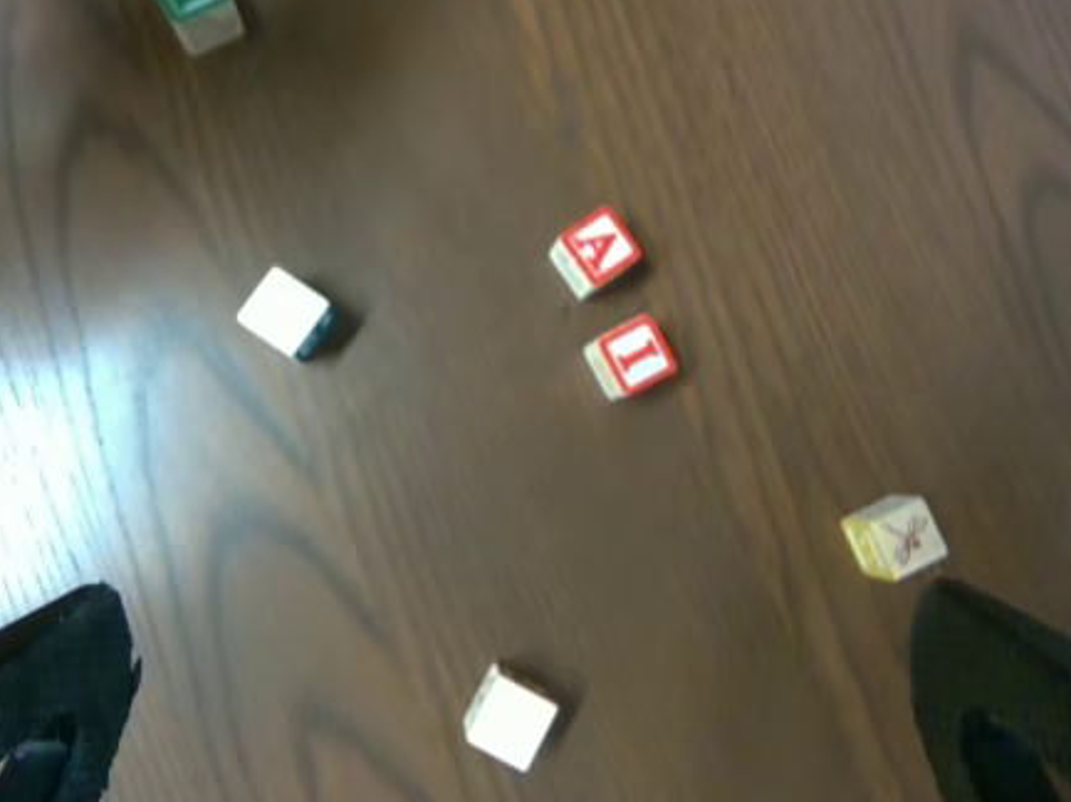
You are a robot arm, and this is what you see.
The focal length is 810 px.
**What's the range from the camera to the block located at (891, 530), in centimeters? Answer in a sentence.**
The estimated depth of the block located at (891, 530) from the camera is 37.9 cm.

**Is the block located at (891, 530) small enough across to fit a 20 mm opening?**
No.

